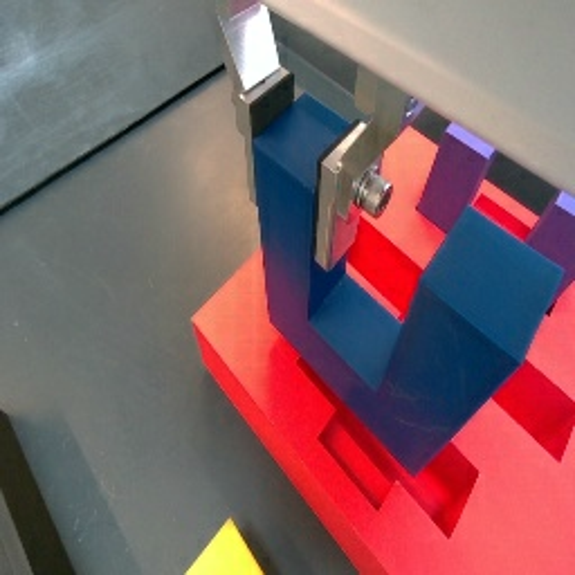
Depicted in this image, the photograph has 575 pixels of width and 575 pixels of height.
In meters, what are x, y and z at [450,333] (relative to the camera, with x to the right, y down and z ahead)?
(0.051, 0.010, 0.104)

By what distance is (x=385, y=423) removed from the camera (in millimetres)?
167

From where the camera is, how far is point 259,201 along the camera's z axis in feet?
0.488

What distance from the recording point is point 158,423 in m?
0.247

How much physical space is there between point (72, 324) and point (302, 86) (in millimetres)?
317

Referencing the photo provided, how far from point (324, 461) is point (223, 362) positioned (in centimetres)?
7.3

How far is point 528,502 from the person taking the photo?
181mm

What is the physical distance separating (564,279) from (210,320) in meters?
0.221

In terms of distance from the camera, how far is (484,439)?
194 millimetres

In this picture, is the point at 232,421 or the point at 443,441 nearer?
the point at 443,441

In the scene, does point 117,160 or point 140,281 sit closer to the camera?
point 140,281

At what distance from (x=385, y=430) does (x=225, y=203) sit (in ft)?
0.748

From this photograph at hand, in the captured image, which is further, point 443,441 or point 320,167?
point 443,441

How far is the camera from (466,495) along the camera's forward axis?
189 mm

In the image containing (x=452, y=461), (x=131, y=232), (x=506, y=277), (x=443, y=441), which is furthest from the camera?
(x=131, y=232)

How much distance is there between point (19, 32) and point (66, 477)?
309mm

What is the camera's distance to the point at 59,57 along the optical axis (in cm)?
34.2

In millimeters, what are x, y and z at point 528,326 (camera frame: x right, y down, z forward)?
(68, 8, 95)

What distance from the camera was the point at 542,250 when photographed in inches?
8.46

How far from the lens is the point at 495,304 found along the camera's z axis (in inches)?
3.88

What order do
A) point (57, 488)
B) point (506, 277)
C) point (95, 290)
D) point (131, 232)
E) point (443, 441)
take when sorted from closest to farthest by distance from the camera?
1. point (506, 277)
2. point (443, 441)
3. point (57, 488)
4. point (95, 290)
5. point (131, 232)

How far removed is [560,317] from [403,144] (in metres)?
0.152

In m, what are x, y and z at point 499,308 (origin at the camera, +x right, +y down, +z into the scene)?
(0.062, 0.005, 0.098)
